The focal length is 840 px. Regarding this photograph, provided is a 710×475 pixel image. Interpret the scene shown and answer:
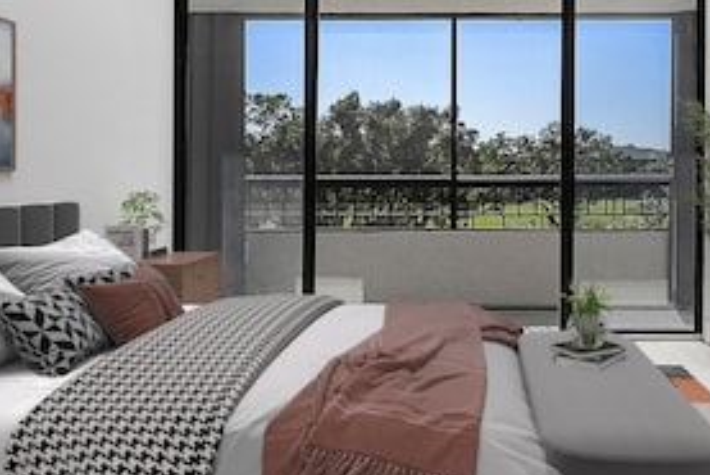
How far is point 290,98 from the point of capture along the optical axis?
618cm

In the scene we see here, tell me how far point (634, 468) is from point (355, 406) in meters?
0.75

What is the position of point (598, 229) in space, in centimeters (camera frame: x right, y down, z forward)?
(184, -6, 620)

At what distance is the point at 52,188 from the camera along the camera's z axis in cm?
456

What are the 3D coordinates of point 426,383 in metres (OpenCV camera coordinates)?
(0.21, 0.41, 2.45)

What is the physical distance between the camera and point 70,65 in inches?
186

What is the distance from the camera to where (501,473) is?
207 centimetres

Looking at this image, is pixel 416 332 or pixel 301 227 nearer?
pixel 416 332

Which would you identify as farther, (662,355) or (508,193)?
(508,193)

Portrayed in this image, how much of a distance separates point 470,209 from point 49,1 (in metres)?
3.39

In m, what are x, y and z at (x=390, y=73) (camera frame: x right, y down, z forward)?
(0.29, -1.26, 6.43)

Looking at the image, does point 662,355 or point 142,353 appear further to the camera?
point 662,355

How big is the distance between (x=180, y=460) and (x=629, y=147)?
4.67m

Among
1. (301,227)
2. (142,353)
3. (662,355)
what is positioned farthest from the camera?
(301,227)

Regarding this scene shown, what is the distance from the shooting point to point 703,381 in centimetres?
461

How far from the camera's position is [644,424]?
232 centimetres

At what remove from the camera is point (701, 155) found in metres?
5.70

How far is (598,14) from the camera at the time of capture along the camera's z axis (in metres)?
5.95

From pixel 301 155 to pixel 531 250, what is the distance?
1.95 m

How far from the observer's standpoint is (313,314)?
349cm

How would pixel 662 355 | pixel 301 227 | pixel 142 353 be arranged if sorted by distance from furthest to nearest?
pixel 301 227 → pixel 662 355 → pixel 142 353

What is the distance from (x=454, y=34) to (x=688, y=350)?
9.45ft

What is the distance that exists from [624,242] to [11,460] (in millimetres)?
4911
